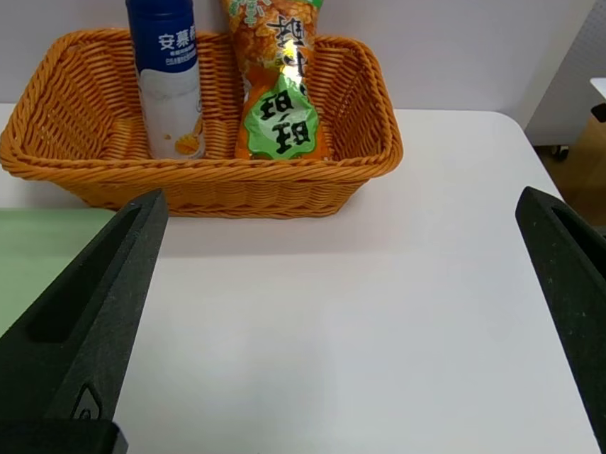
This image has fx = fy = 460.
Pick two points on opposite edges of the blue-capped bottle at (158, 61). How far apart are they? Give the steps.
Real span ≈ 4.5 cm
Endpoints: (136, 63), (197, 58)
Apparent span = √((197 − 136)² + (63 − 58)²) = 61 px
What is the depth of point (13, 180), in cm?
42.1
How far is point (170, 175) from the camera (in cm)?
31.6
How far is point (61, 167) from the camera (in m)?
0.31
